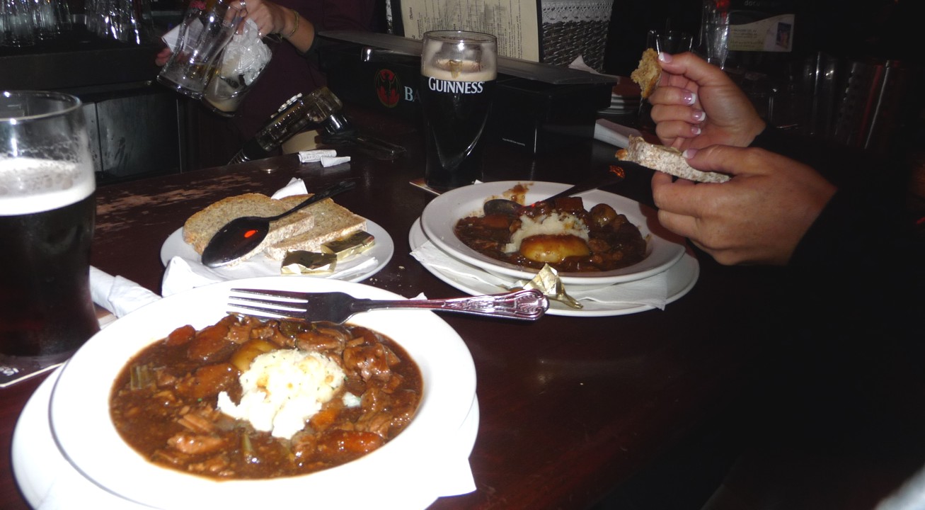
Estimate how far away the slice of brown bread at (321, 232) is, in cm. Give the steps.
Edge pixels: (263, 250), (365, 228)
Real span: about 9.2 cm
Span in pixels = sqrt((365 - 263)^2 + (250 - 228)^2) = 104 px
Focal length: about 710 px
Distance from the camera = focal length * real span / span in pixels = 710 * 9.2 / 104 = 62.8 cm
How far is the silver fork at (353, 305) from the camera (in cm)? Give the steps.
Edge pixels: (228, 305), (548, 307)
Real span: about 21.1 cm
Span in pixels = sqrt((548 - 228)^2 + (307 - 305)^2) = 320 px
Distance from the camera = focal length * real span / span in pixels = 710 * 21.1 / 320 = 46.8 cm
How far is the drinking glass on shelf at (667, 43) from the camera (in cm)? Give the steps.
Edge pixels: (646, 41), (693, 42)
Real span: about 9.1 cm
Span in pixels = sqrt((693 - 646)^2 + (42 - 41)^2) = 47 px
Distance from the camera = focal length * real span / span in pixels = 710 * 9.1 / 47 = 137.5 cm
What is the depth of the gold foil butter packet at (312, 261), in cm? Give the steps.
Edge pixels: (281, 262), (337, 262)
Real span: about 4.4 cm
Span in pixels = 337 - 281 = 56 px
Distance from the camera = focal length * real span / span in pixels = 710 * 4.4 / 56 = 55.8 cm
